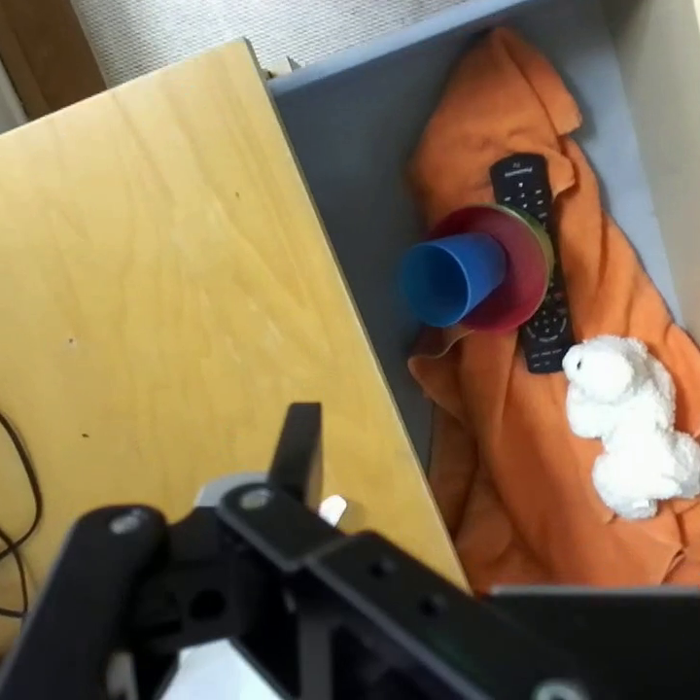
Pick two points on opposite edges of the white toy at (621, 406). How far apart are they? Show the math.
Physical span: about 15.9 cm
Endpoints: (593, 338), (661, 499)
Span in the image = sqrt((661 - 593)^2 + (499 - 338)^2) = 175 px
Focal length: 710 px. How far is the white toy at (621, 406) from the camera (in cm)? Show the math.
Distance from the camera = focal length * physical span / span in the image = 710 * 15.9 / 175 = 64.5 cm
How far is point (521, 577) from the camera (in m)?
0.822
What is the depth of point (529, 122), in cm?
64.1
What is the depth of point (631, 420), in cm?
66.5
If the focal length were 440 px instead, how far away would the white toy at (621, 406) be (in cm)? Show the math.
Distance from the camera = focal length * physical span / span in the image = 440 * 15.9 / 175 = 40.0 cm
